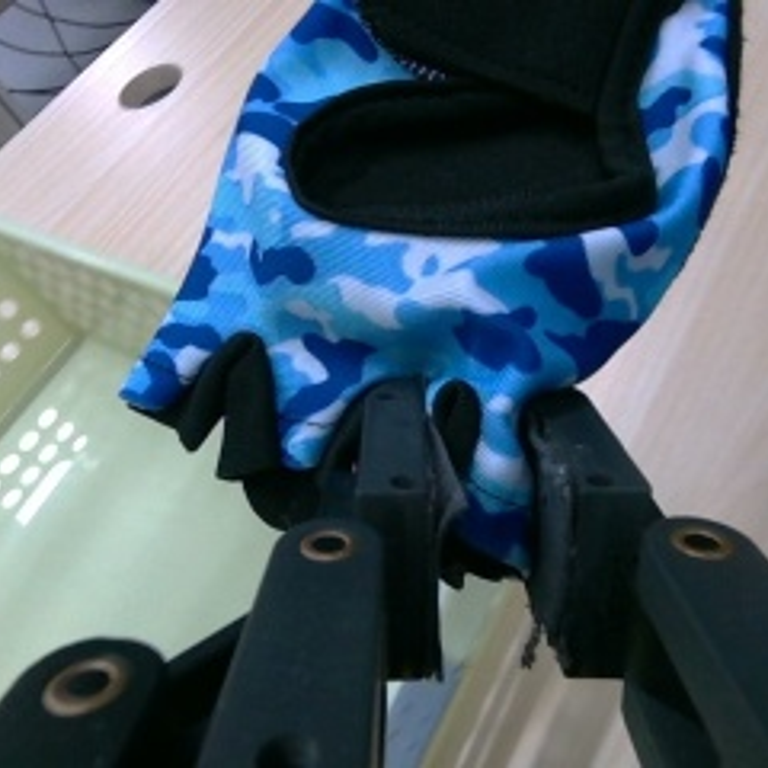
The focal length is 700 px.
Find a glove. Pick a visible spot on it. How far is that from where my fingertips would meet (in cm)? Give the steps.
Where the fingertips would meet: pixel (475, 430), depth: about 11.4 cm
Glove: pixel (475, 168), depth: about 9.6 cm
Ahead = object depth - fingertip depth = 9.6 - 11.4 = -1.8 cm
Right of the fingertips: about -0.1 cm
Down from the fingertips: about -3.7 cm
Straight-line distance = sqrt(ahead^2 + right^2 + down^2) = sqrt((-1.8)^2 + (-0.1)^2 + (-3.7)^2) = 4.1 cm
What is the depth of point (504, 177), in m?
0.095
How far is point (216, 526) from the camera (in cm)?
28.1
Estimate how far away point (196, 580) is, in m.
0.271
